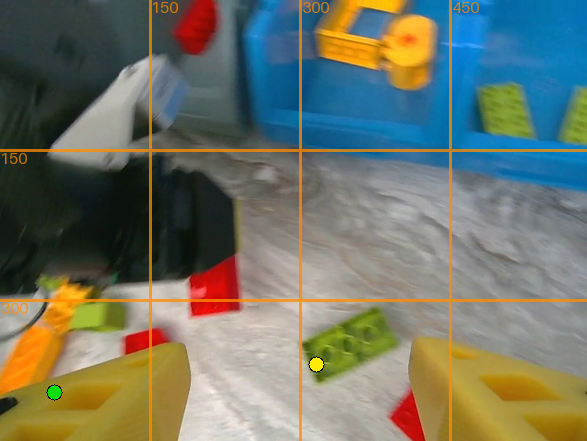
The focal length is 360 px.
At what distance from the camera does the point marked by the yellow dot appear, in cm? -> 25.2
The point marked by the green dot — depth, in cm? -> 6.7
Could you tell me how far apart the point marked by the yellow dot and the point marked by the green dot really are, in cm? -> 20.7
